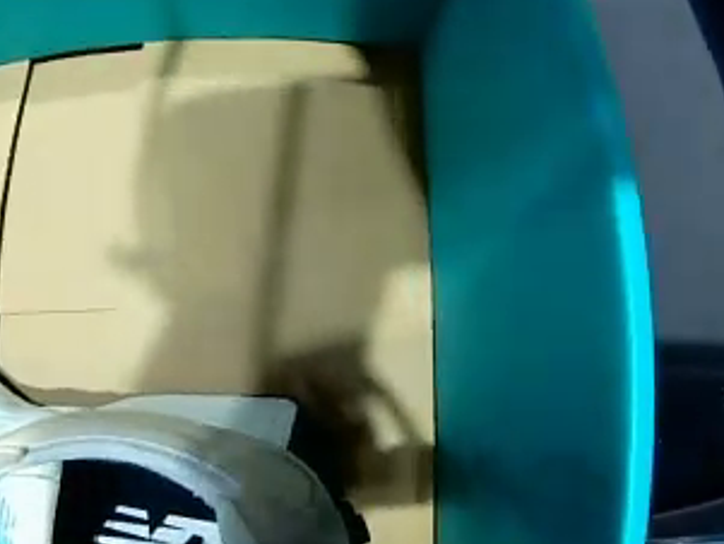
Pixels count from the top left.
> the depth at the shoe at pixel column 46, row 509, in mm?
About 112 mm.
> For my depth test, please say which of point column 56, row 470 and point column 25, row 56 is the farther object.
Point column 25, row 56.
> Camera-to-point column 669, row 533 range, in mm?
About 240 mm.
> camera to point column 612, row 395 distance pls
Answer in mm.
About 107 mm.
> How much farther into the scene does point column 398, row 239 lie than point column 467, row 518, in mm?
About 62 mm.
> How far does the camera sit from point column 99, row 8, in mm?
About 201 mm.
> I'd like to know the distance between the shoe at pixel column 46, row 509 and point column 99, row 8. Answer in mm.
About 220 mm.
